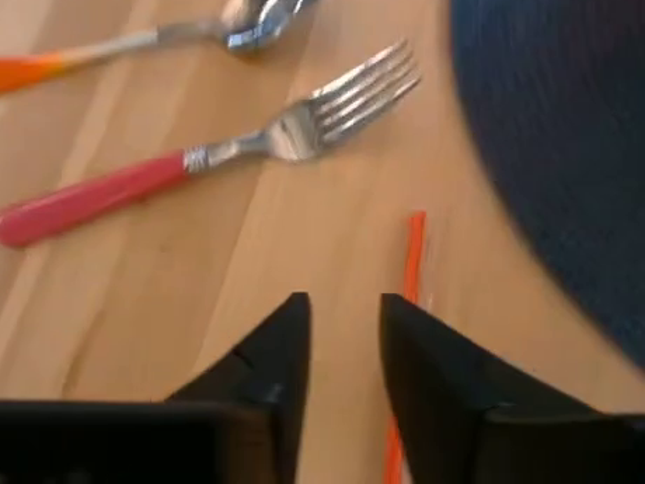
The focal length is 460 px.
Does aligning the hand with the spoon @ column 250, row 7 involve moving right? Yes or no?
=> no
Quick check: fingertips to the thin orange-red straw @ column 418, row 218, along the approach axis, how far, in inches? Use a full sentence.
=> The forward distance from the fingertips along the gripper's axis to the thin orange-red straw @ column 418, row 218 is 3.0 inches.
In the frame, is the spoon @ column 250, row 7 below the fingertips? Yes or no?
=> No.
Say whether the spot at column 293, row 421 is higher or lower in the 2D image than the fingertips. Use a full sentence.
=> The spot at column 293, row 421 is lower in the 2D image.
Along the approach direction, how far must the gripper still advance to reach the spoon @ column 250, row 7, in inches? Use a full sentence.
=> The axial distance from the jaws to the spoon @ column 250, row 7 is 5.2 inches.
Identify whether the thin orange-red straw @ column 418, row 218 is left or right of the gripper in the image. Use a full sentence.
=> The thin orange-red straw @ column 418, row 218 lies to the gripper's right.
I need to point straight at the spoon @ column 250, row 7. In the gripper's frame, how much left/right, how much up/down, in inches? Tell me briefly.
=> Move the gripper 1.1 inches left and 3.3 inches up.
